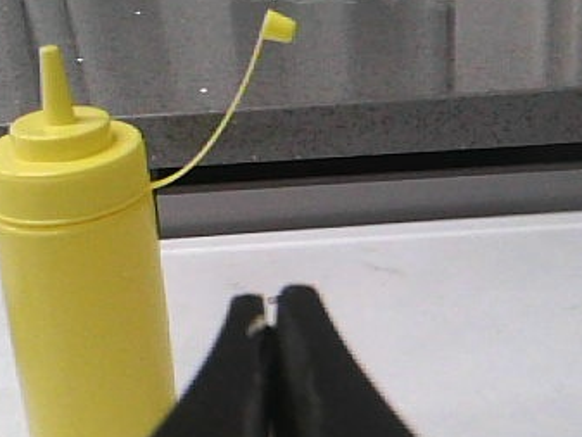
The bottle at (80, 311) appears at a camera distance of 0.319 m.
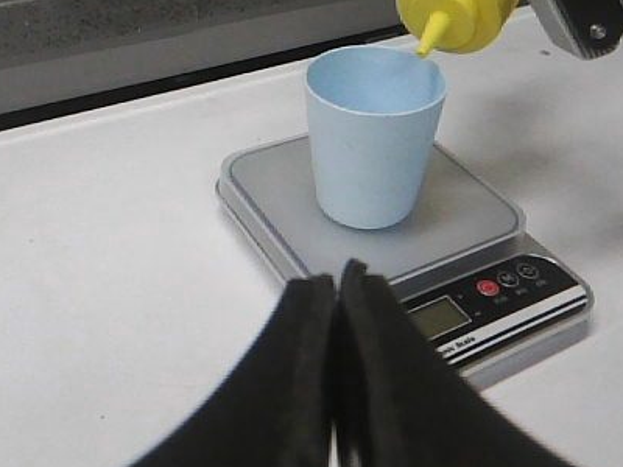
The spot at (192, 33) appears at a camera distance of 0.606 m.
